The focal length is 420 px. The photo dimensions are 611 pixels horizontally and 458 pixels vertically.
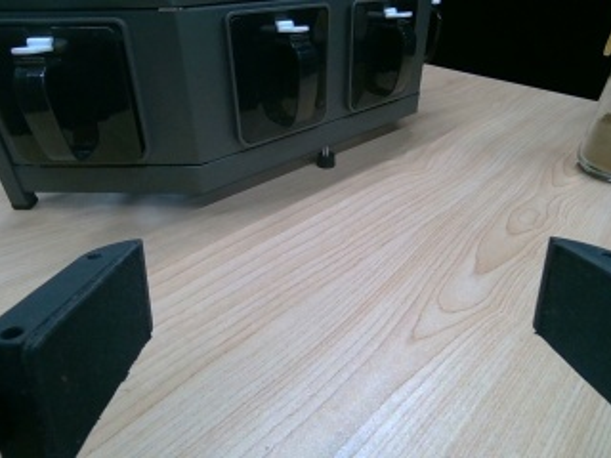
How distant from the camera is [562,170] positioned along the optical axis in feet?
1.116

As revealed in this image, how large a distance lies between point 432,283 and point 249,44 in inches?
6.37

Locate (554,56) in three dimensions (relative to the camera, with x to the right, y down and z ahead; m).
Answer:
(0.482, -0.335, 0.806)

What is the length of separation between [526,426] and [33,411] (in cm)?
15.9

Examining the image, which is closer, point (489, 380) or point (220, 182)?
point (489, 380)

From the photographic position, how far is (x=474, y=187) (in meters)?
0.310

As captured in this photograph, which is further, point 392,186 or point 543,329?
point 392,186

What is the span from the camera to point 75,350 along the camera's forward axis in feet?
0.215

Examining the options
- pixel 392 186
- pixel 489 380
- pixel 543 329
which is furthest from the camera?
pixel 392 186

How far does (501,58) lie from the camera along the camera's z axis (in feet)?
2.970

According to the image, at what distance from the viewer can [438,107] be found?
0.468 m

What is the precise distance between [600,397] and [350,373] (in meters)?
0.098

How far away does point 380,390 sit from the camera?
16.3 cm

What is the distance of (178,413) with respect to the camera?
151 millimetres

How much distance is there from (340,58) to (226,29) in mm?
95

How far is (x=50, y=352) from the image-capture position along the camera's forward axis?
0.195ft

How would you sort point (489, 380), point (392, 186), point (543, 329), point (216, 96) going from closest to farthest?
point (543, 329) < point (489, 380) < point (216, 96) < point (392, 186)

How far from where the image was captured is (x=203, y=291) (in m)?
0.207

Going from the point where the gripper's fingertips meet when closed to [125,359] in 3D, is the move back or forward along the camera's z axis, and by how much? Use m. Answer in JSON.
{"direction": "back", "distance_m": 0.032}

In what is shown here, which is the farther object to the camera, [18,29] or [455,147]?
[455,147]

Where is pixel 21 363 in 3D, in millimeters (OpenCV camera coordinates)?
(-39, 18, 56)

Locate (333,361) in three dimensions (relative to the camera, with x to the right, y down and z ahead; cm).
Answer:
(1.2, 5.5, 17.4)

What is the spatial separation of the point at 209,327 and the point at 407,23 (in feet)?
0.809

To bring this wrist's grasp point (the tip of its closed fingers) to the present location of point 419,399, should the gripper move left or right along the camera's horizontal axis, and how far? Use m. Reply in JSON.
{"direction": "right", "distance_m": 0.036}

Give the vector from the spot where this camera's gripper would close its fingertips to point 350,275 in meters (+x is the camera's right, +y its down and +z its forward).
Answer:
(0.016, 0.017, 0.107)

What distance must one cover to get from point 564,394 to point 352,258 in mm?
114

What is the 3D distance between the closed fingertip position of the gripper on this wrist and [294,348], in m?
0.079
